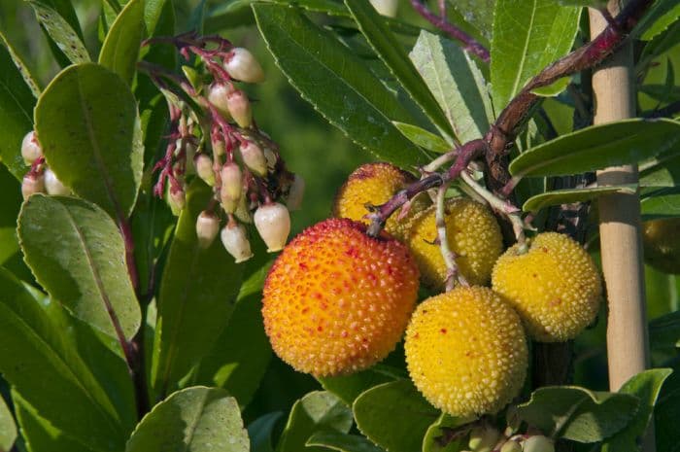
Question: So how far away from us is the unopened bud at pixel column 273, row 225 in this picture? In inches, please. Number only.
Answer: 9.1

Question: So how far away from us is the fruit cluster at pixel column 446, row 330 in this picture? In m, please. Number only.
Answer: 0.207

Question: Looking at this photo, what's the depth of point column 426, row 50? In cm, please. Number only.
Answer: 25.3

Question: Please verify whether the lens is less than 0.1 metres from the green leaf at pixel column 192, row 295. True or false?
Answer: False.

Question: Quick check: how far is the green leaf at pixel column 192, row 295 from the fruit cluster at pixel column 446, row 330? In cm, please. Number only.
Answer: 6.0

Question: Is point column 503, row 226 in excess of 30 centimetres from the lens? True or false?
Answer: False.

